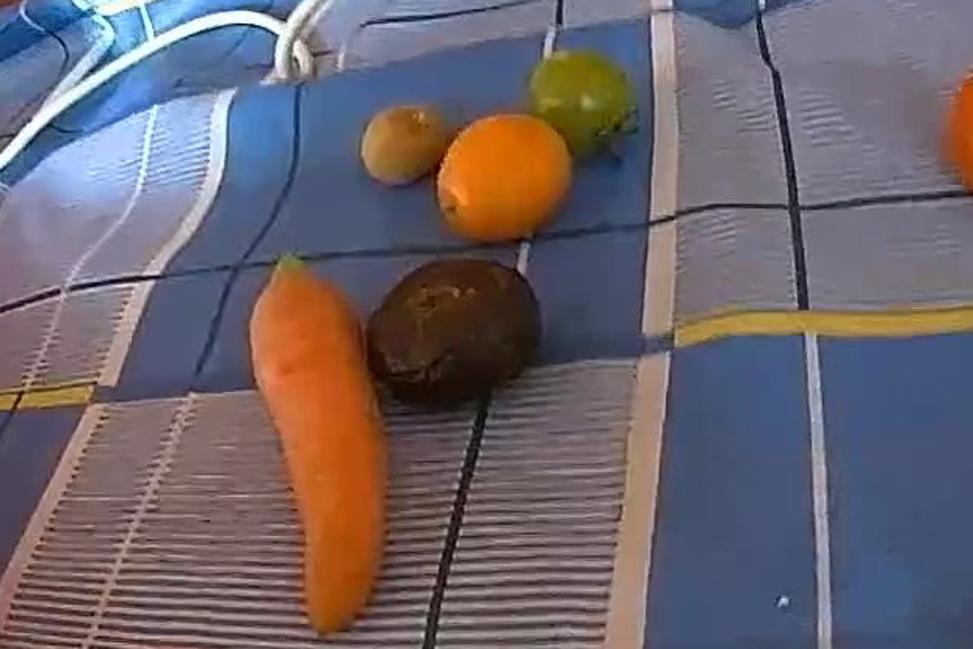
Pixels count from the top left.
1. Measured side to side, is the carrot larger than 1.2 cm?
yes
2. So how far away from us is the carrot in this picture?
23.2 cm
